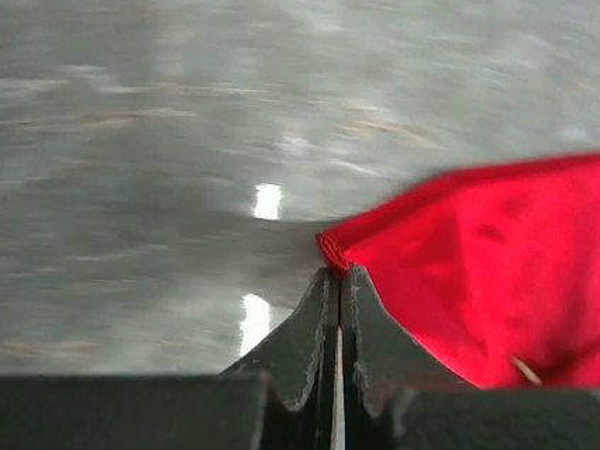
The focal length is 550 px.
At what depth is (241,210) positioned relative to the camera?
0.539 ft

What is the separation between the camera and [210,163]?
0.156 m

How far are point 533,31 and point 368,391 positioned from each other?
232 mm

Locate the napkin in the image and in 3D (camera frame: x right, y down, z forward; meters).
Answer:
(551, 252), at (0.137, 0.015, 0.289)

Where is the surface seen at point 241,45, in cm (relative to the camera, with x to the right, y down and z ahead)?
(-1.6, -5.0, 15.5)

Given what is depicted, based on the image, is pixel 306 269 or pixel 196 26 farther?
pixel 306 269

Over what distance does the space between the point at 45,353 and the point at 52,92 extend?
0.061 m

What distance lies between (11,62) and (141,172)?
3.7 cm

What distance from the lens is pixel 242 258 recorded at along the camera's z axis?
6.60 inches

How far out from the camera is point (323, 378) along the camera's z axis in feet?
0.261

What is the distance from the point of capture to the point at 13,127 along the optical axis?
125 millimetres

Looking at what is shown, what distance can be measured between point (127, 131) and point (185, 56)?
2.5 cm

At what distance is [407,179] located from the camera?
20.8 centimetres

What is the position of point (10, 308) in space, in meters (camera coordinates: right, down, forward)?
(-0.065, 0.019, 0.130)

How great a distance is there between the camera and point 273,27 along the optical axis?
0.527 feet

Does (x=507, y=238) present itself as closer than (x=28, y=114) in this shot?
No

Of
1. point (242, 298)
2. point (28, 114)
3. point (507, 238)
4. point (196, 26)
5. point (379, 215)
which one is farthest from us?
point (507, 238)

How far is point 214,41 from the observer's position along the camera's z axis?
0.150m
